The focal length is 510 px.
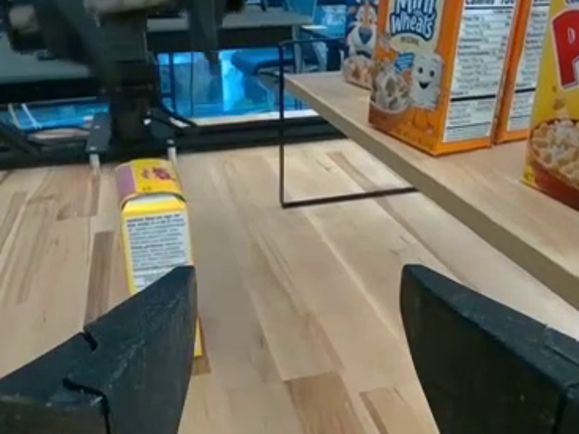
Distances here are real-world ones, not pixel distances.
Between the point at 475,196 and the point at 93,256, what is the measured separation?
36.3 centimetres

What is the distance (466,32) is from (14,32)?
29.3 centimetres

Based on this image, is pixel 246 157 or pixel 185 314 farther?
pixel 246 157

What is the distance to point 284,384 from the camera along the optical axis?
1.113 ft

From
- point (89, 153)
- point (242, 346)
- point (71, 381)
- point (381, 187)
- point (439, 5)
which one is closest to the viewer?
point (71, 381)

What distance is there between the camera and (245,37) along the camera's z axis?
3.617 ft

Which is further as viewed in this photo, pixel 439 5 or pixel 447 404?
pixel 439 5

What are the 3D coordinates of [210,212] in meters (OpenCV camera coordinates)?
(-0.089, -0.005, 0.568)

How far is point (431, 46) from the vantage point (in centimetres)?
28.3

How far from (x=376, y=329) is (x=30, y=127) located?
0.703 meters

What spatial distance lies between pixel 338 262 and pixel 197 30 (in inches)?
9.37

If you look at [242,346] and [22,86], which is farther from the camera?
[22,86]

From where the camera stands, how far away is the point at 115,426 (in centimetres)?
6.1

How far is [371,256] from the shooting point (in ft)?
1.603

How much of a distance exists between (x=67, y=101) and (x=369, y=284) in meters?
0.850

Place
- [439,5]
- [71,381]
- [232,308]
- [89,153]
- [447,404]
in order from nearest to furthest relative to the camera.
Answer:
[71,381]
[447,404]
[439,5]
[232,308]
[89,153]

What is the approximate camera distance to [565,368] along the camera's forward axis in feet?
0.214

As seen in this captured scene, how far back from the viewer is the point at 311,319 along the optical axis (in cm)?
40.1

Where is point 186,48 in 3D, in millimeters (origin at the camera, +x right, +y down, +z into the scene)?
(-222, -365, 1079)

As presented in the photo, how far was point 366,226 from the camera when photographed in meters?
0.542

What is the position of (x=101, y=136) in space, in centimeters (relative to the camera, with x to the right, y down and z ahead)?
(-27.6, -11.8, 72.9)

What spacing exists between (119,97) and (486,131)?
21.05 inches

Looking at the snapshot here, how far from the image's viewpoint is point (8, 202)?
0.581 metres
